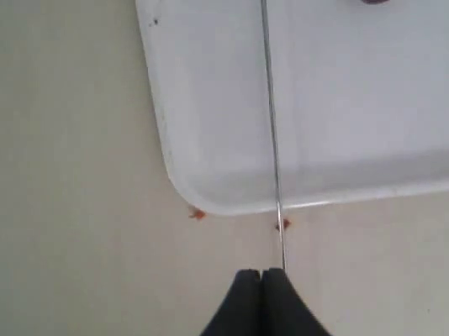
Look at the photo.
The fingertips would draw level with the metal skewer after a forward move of 109 mm.
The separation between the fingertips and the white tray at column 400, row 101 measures 137 mm.
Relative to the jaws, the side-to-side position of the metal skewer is 5 mm right.
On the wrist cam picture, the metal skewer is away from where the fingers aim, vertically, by 74 mm up.
